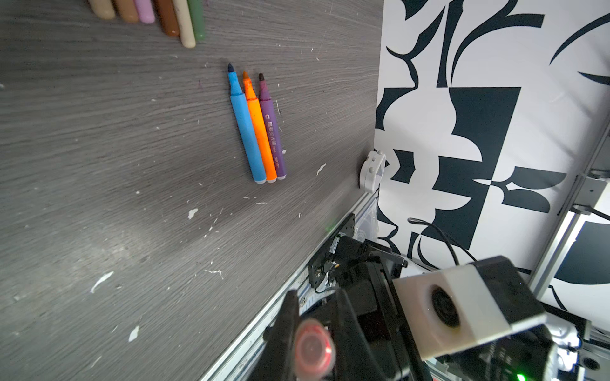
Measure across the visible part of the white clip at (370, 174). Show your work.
Real size: about 10.1 cm
Opposite edges: (366, 191), (378, 151)
Size in the image = sqrt((378 - 366)^2 + (191 - 151)^2) = 42 px
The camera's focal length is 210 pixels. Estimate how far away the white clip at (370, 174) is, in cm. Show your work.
Distance = focal length * real size / size in the image = 210 * 10.1 / 42 = 50.5 cm
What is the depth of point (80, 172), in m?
0.14
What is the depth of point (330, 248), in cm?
47.4
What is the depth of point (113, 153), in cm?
15.3
